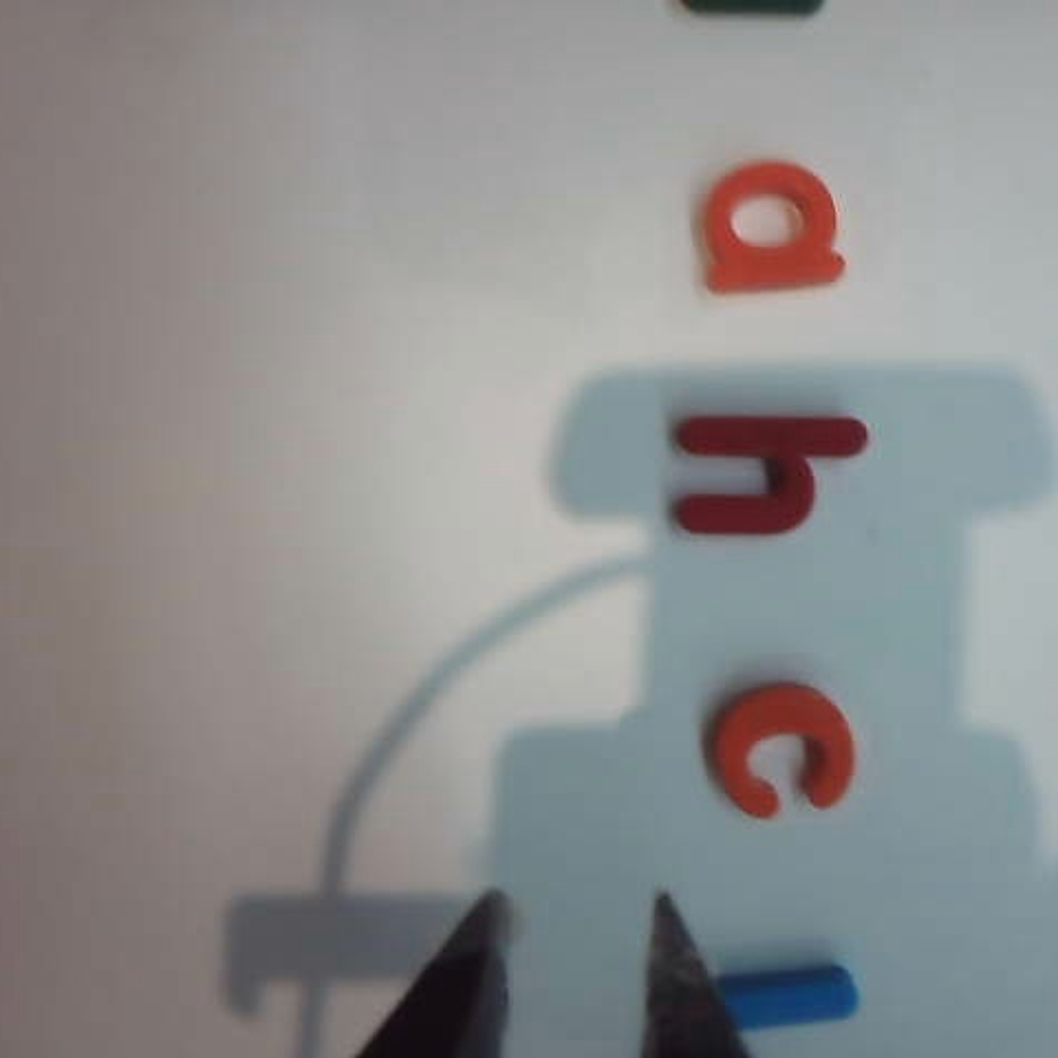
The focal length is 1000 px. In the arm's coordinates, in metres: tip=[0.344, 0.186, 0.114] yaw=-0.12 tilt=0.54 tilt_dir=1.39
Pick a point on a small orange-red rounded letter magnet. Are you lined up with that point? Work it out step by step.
Small orange-red rounded letter magnet: pixel (803, 263)
Where the gripper would land: (605, 727)
Error right in the image ≈ 0.031 m
Error up in the image ≈ 0.081 m
Image right, in the arm's axes = (cos(yaw), sin(yaw)) = (cos(-0.12), sin(-0.12)) = (0.993, -0.120)
Image up, in the arm's axes = (-sin(yaw), cos(yaw)) = (0.120, 0.993)
Move = error right * image right + error up * image up = 0.031 * (0.993, -0.120) + 0.081 * (0.120, 0.993) = (0.041, 0.077) m
Goal = tip + move = (0.344, 0.186) + (0.041, 0.077) = (0.385, 0.263) m
Length of the move = sqrt(0.041^2 + 0.077^2) = 0.087 m
Lined up (within 0.02 m)? 0.087 >= 0.02, so no
